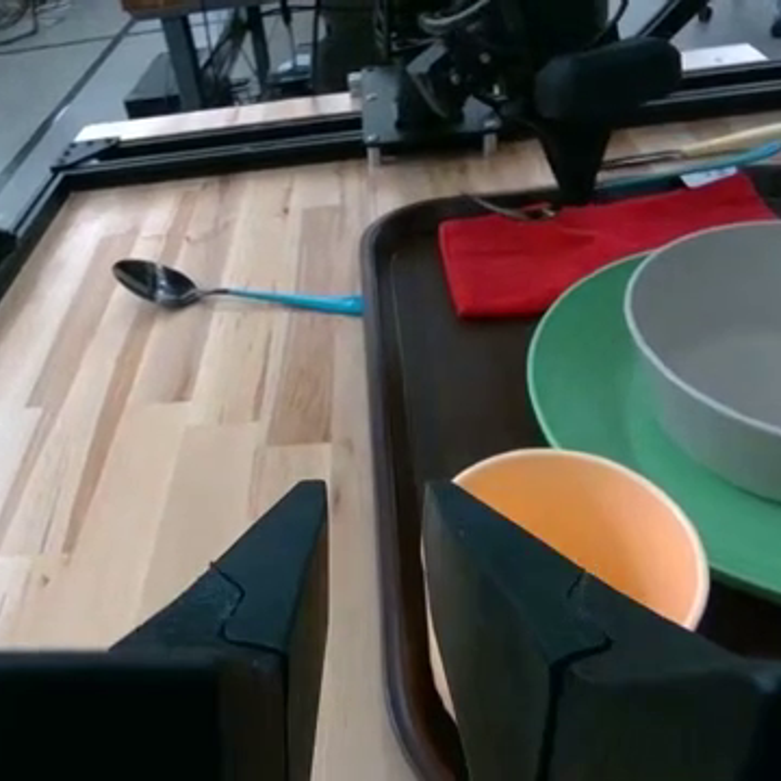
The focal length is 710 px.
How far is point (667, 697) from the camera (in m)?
0.046
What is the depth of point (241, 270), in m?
0.561
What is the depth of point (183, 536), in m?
0.369
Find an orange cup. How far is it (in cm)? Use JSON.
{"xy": [604, 517], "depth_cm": 25.5}
